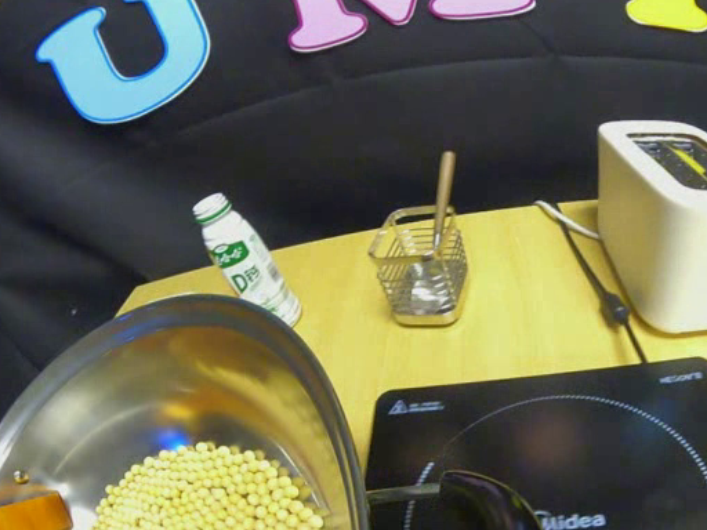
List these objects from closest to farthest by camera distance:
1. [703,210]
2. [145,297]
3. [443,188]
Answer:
1. [703,210]
2. [443,188]
3. [145,297]

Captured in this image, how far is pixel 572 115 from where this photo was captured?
63.4cm

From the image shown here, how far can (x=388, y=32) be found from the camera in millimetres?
592

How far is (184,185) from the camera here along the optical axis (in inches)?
31.38

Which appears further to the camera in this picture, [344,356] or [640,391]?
[344,356]

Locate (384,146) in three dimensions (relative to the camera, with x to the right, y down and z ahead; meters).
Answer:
(0.045, -0.227, 0.721)

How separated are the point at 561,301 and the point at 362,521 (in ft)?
1.339

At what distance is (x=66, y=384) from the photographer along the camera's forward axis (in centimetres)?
21.2

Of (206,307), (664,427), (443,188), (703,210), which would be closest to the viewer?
(206,307)

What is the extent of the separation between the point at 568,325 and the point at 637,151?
212mm

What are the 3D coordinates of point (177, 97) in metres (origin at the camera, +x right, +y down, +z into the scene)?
(-0.310, -0.343, 0.676)

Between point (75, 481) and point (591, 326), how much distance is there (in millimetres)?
458

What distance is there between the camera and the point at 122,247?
846 millimetres

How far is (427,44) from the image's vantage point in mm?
600

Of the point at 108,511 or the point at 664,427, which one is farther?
the point at 664,427

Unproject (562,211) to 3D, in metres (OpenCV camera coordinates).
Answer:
(0.291, -0.098, 0.580)

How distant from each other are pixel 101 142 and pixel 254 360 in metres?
0.779

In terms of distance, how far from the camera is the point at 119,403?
21.9 centimetres

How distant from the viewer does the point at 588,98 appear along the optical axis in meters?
0.609

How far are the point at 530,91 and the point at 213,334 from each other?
25.72 inches

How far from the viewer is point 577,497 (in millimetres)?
208

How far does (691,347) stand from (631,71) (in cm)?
54.0
